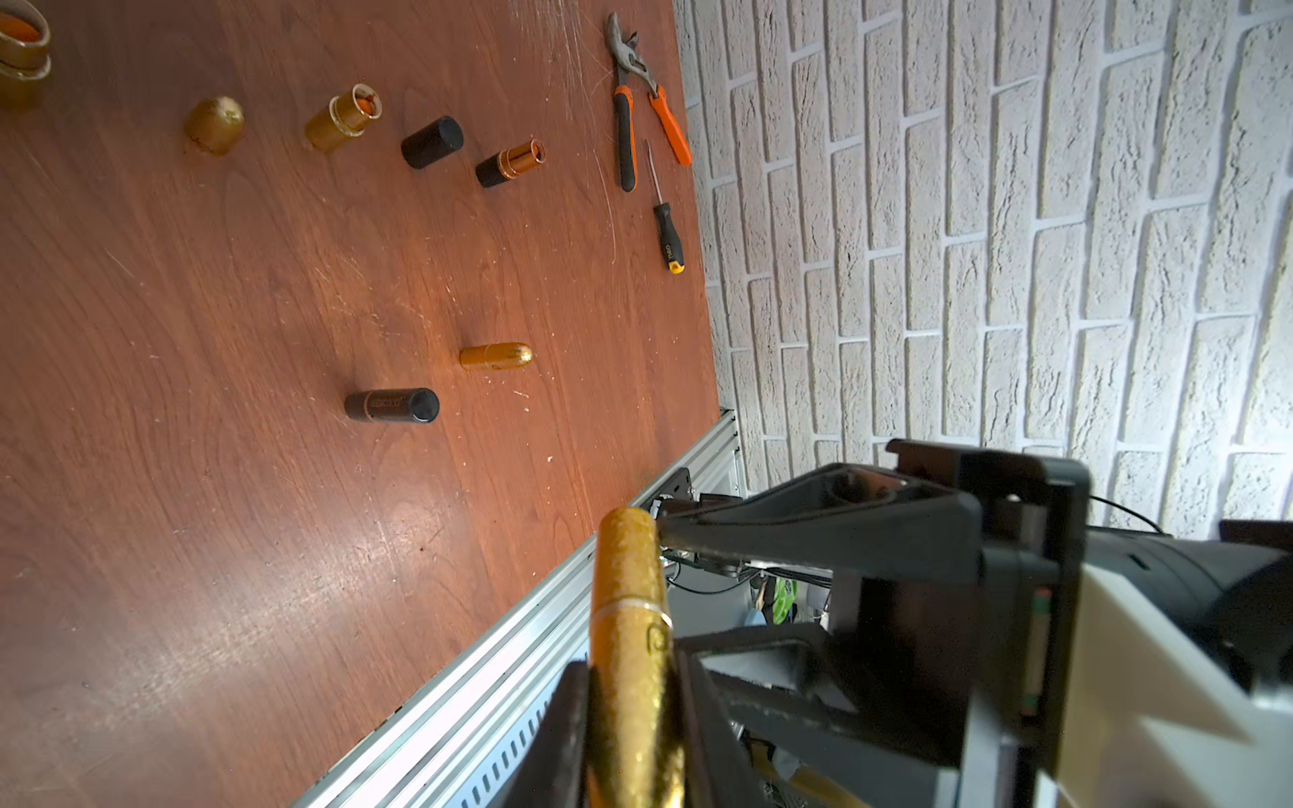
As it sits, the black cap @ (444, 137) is 0.044 m tall.
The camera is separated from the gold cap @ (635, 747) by 0.071 m.
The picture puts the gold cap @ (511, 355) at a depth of 0.346 m.
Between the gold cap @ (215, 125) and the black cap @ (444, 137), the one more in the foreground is the gold cap.
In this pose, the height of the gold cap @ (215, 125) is 0.036 m.
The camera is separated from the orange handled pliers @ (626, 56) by 0.526 m.
